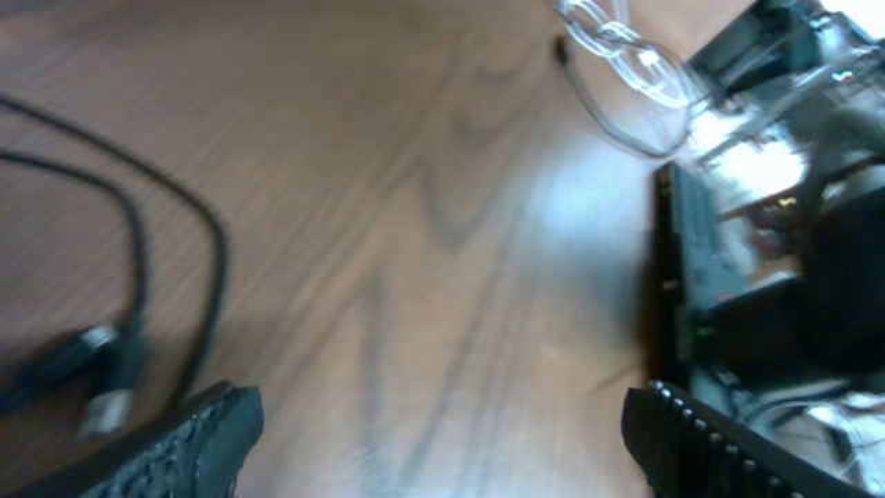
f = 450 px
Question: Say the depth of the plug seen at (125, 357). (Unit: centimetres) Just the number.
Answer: 16

